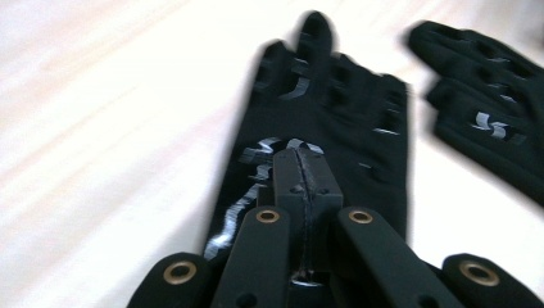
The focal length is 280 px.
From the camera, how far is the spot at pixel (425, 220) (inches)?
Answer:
That's 5.7 inches.
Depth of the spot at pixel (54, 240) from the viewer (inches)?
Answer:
Its depth is about 5.0 inches.
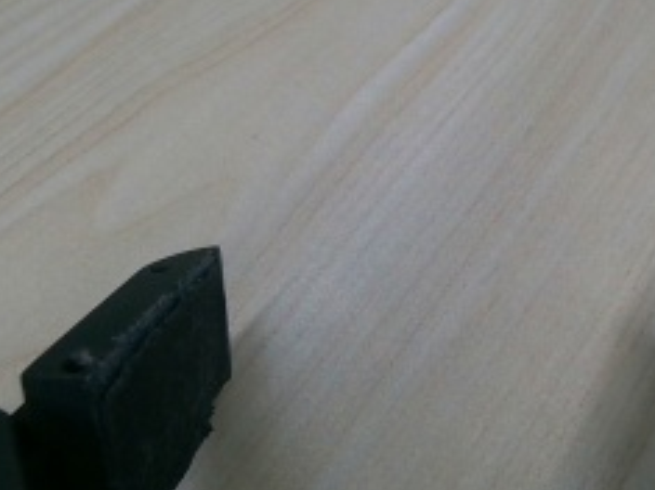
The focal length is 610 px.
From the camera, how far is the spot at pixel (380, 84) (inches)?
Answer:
That's 5.2 inches.
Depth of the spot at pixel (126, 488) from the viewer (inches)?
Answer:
Its depth is about 2.6 inches.
